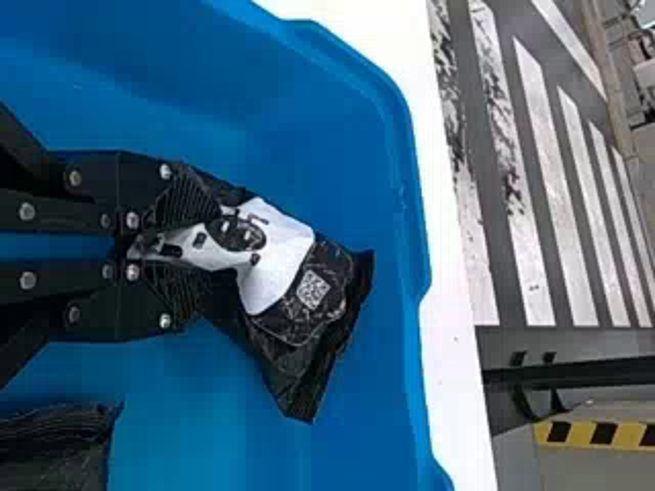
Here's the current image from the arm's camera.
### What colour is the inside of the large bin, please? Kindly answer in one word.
Blue

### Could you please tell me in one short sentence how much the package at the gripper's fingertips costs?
I'm afraid the photo doesn't show its price, so I can't tell.

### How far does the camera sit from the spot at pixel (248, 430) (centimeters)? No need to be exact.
21

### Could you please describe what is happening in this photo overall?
A black gripper is reaching into a plastic bin and appears to be holding a dark package with a white design and a square code on it. Part of another dark item is visible in the bin's lower left corner. Outside the bin there is a white surface and a grey floor or road with white stripes.

